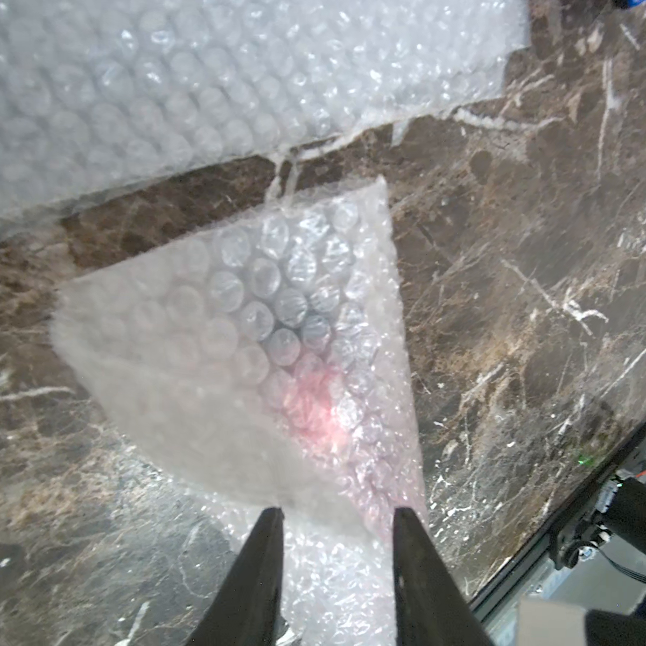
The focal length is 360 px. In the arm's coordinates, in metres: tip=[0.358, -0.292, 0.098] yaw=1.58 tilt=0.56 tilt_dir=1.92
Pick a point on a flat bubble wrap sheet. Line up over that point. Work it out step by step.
Flat bubble wrap sheet: pixel (104, 83)
Spot straight below the gripper: (244, 394)
Gap right in the image: about -0.036 m
Gap up in the image: about 0.110 m
Image right, in the arm's axes = (cos(yaw), sin(yaw)) = (cos(1.58), sin(1.58)) = (-0.009, 1.000)
Image up, in the arm's axes = (-sin(yaw), cos(yaw)) = (-1.000, -0.009)
Move = gap right * image right + gap up * image up = -0.036 * (-0.009, 1.000) + 0.110 * (-1.000, -0.009) = (-0.110, -0.037) m
New position = tip + move = (0.358, -0.292) + (-0.110, -0.037) = (0.248, -0.329) m
Length of the move = sqrt((-0.110)^2 + (-0.037)^2) = 0.116 m
Already lined up (within 0.02 m)? 0.116 >= 0.02, so no
